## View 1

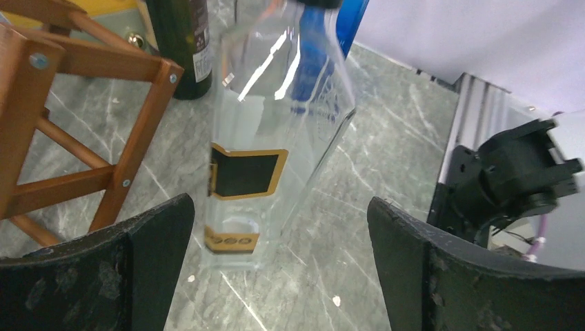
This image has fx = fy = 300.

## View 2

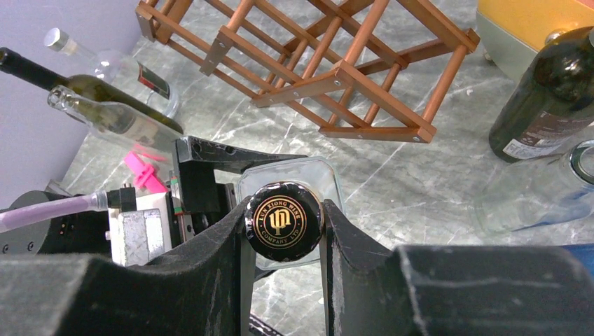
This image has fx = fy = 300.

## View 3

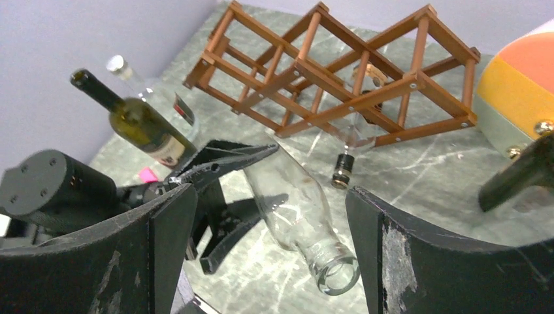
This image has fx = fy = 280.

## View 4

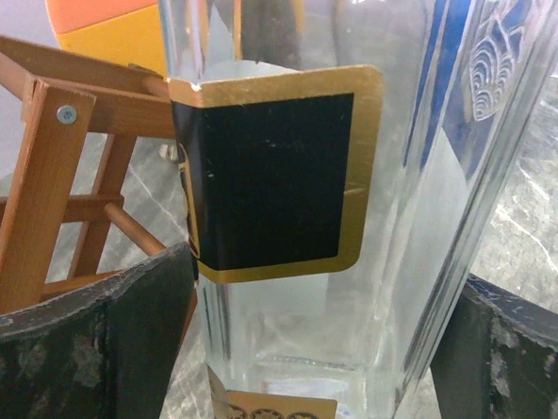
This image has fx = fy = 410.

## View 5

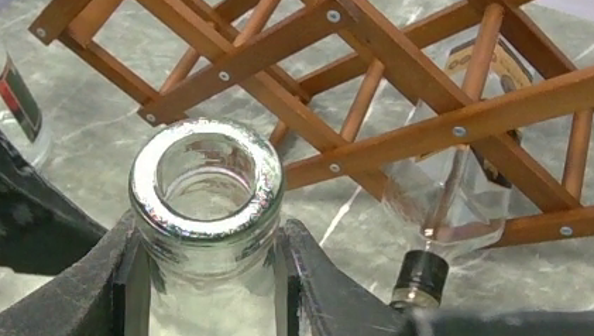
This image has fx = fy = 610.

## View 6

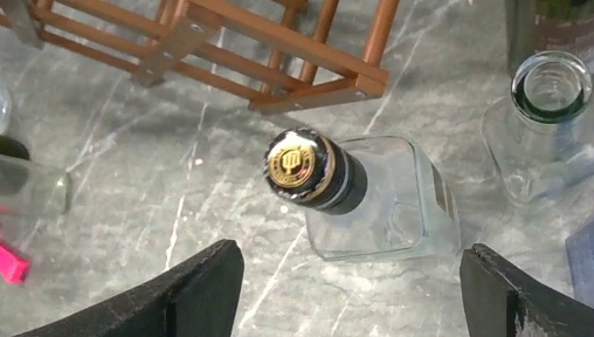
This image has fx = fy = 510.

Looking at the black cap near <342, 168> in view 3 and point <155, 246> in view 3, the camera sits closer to point <155, 246> in view 3.
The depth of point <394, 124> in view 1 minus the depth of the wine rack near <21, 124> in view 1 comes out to 12.4 in.
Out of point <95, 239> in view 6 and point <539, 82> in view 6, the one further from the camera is point <95, 239> in view 6.
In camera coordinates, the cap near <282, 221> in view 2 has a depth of 4.3 in.
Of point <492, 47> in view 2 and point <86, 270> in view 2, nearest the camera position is point <86, 270> in view 2.
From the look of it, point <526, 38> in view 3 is 13.8 in from the camera.
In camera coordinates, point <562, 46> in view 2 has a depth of 10.0 in.
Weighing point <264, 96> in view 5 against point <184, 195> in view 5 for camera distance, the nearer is point <184, 195> in view 5.
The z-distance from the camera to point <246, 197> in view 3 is 22.8 in.
